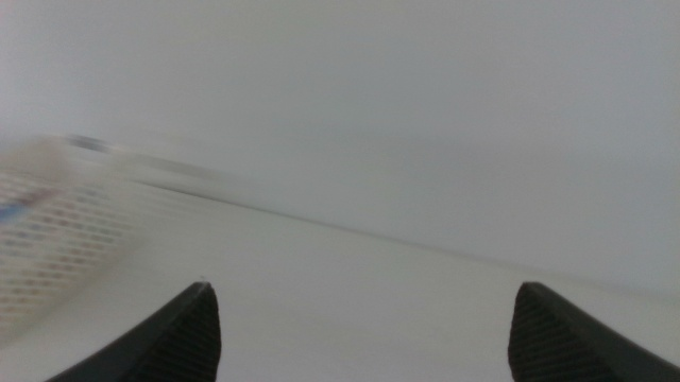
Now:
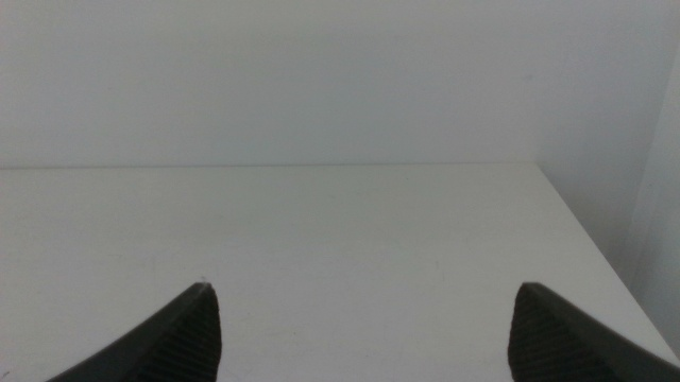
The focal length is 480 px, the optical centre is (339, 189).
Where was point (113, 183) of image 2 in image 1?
[338, 264]
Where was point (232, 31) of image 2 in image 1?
[481, 148]
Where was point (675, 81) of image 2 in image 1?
out of view
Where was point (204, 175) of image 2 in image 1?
[423, 273]
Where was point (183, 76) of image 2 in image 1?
[419, 178]
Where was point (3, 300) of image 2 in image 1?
out of view
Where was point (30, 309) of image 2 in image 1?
out of view
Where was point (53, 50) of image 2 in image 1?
[304, 137]
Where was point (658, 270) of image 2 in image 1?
out of view
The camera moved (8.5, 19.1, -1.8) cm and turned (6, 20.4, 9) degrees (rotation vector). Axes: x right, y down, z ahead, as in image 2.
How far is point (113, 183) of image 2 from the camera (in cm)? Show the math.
Match in image 1: (338, 264)
Lens distortion: small
Without the rotation = (338, 264) rotated by (-6, -20.4, -9) degrees = (175, 337)
Disparity in y = 337 − 183 = 154 px
Pixels from centre = 337 − 189 = 148 px
Depth = (focal length × move down − pixels from centre × move ahead) / disparity = (480 × 19.1 − 148 × (-1.8)) / 154 = (9168 − (-266.4)) / 154 = 9434.4 / 154 = 61.3 cm
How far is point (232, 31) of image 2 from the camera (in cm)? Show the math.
Match in image 1: (481, 148)
Lens distortion: small
Without the rotation = (481, 148) rotated by (-6, -20.4, -9) degrees = (303, 192)
Disparity in y = 192 − 31 = 161 px
Pixels from centre = 192 − 189 = 3 px
Depth = (focal length × move down − pixels from centre × move ahead) / disparity = (480 × 19.1 − 3 × (-1.8)) / 161 = (9168 − (-5.4)) / 161 = 9173.4 / 161 = 57.0 cm
